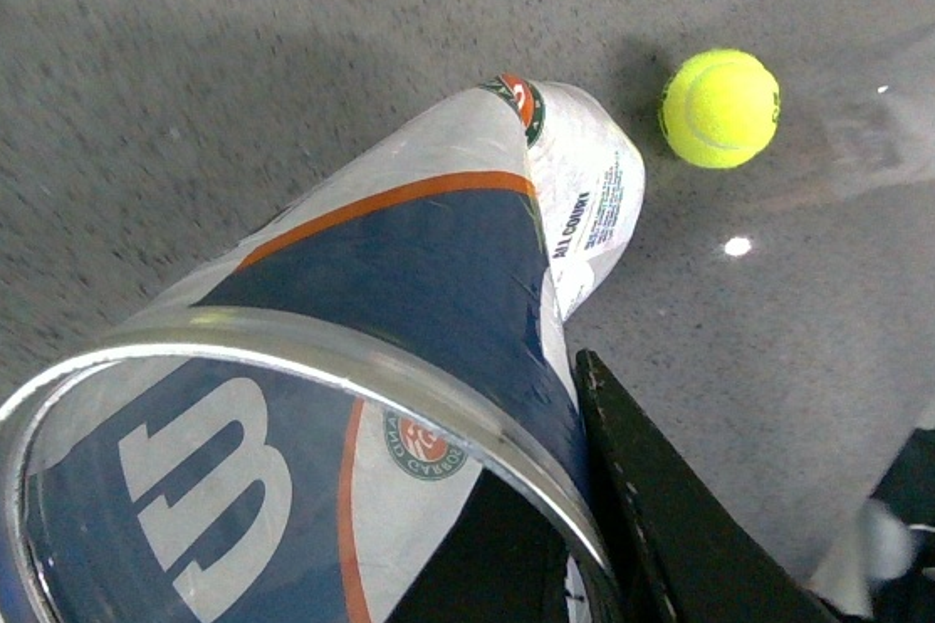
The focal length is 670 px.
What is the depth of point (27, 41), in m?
0.22
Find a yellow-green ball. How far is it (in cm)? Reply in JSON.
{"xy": [720, 101], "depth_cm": 36.2}
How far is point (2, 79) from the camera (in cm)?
21.0
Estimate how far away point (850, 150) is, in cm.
57.6
